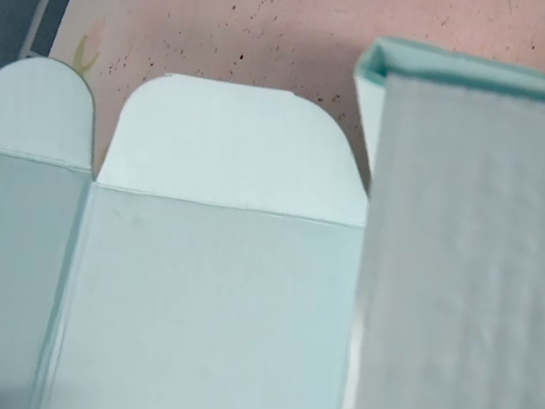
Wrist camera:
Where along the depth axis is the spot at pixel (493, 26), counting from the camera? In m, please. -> 0.172 m
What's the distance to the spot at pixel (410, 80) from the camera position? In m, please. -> 0.059 m
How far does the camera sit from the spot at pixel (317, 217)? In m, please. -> 0.162 m
